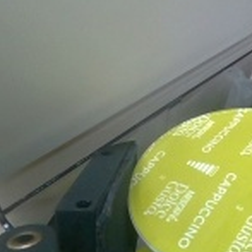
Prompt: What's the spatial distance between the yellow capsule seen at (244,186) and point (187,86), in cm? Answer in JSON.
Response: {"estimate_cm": 7.2}

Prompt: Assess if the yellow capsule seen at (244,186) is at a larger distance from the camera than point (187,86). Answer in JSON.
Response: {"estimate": false}

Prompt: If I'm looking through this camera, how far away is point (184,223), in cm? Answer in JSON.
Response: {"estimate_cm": 7.0}

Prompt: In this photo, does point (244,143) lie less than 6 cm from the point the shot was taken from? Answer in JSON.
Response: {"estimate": false}

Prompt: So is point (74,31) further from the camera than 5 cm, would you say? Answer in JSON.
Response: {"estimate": true}

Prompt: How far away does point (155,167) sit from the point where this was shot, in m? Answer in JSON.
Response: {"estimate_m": 0.086}

